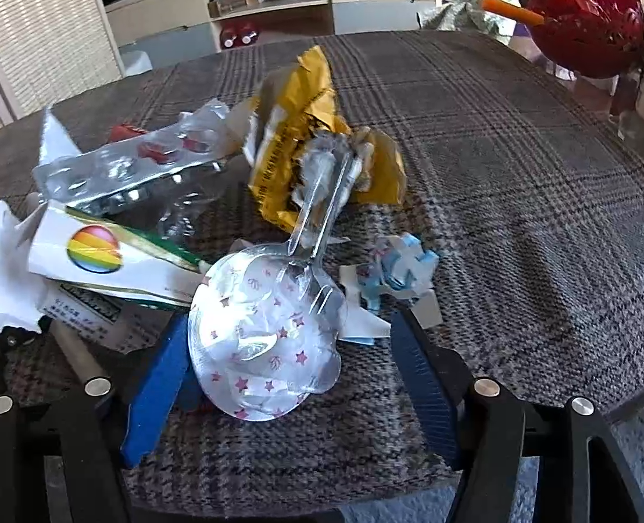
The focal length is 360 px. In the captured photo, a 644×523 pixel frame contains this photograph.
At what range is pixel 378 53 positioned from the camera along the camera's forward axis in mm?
389

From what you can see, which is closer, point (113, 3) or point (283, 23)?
point (113, 3)

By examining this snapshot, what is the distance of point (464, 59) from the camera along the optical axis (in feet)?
1.209

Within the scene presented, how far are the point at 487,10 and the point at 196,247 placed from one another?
0.472 metres

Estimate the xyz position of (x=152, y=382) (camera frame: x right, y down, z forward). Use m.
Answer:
(-0.041, 0.031, 0.078)

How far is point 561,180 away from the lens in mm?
219

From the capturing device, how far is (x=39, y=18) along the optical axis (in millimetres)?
508

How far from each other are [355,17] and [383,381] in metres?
1.503

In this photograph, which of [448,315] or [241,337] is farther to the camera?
[448,315]

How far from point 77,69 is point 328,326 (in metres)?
1.024

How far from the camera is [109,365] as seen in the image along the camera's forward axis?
15.6 cm

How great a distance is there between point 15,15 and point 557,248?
1021 mm

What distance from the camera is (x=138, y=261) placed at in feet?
0.377

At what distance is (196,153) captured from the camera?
6.63 inches

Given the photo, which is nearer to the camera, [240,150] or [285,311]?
[285,311]

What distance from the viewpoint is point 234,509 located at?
11.9 centimetres

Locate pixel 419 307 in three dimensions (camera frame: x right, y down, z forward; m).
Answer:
(0.043, 0.020, 0.153)
